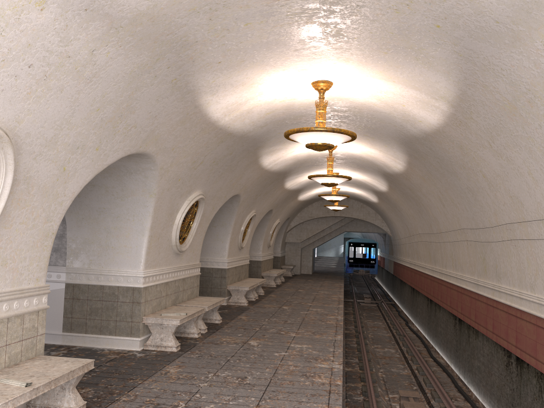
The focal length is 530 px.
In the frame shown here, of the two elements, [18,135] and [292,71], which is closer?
[18,135]

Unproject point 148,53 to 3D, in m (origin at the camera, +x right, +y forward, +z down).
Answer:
(-1.17, 5.02, -1.42)

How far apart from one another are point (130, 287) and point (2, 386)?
3.92m

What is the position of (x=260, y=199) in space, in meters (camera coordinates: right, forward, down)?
(-0.34, 15.62, -0.12)

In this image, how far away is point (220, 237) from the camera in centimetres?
1419

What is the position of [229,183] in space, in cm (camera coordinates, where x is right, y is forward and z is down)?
(-91, 1135, -45)

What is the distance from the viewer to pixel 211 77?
625 cm

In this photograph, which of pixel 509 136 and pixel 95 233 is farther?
pixel 95 233

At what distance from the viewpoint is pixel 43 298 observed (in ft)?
18.0

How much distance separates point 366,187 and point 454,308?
8.03m

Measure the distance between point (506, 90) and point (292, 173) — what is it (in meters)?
10.1

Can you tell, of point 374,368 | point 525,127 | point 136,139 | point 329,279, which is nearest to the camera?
point 525,127

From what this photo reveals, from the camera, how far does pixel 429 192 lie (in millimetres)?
11793

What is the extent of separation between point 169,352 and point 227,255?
6.16 m

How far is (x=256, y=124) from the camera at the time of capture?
8.92 m

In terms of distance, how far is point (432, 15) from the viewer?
465cm

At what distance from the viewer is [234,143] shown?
931 cm

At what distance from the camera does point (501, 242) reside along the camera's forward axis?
811cm

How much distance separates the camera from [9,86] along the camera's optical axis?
158 inches

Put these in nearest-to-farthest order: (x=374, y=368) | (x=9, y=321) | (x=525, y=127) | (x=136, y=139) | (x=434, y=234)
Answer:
(x=9, y=321) < (x=525, y=127) < (x=136, y=139) < (x=374, y=368) < (x=434, y=234)

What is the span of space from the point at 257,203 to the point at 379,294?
1381 centimetres

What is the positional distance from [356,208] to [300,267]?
4.63 meters
